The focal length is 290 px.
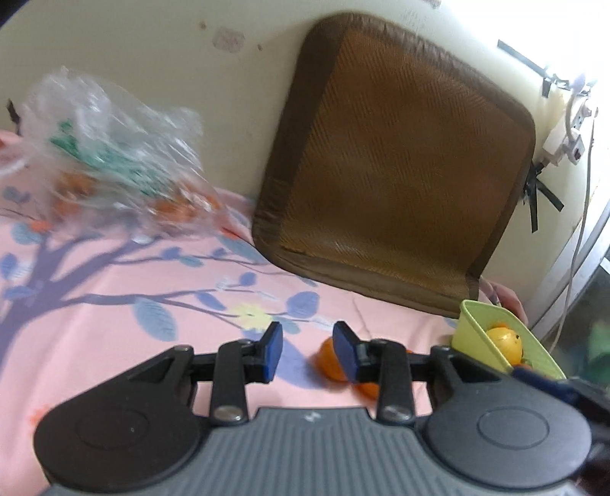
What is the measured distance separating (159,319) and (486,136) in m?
0.429

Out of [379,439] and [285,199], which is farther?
[285,199]

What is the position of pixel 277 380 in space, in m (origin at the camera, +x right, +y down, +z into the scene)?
(-0.024, 0.080, 0.180)

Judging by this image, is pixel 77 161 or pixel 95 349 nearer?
pixel 95 349

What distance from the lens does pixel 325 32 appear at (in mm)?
239

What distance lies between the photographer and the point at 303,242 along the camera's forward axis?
360 mm

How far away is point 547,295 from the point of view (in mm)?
488

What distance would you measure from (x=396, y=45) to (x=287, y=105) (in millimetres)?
152

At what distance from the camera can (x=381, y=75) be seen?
26.9cm

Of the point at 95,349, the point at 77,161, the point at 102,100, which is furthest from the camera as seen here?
the point at 77,161

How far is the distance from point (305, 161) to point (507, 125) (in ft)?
0.982

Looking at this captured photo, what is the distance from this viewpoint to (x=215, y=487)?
0.116 ft

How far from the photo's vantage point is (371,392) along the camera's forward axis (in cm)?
19.2

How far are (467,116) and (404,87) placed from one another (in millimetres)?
97

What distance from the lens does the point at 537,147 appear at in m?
0.329

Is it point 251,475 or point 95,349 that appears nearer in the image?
point 251,475

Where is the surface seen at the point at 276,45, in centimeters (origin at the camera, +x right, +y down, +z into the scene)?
(-4.0, -24.7, 25.3)

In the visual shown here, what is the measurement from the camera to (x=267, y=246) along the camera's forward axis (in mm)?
327

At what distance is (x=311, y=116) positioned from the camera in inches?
11.67

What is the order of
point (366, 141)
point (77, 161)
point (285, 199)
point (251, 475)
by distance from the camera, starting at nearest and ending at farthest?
point (251, 475), point (77, 161), point (366, 141), point (285, 199)

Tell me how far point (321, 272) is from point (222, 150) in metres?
0.190

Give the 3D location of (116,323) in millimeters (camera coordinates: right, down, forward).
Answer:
(-130, 40, 152)

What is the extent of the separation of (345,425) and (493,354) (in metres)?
0.259
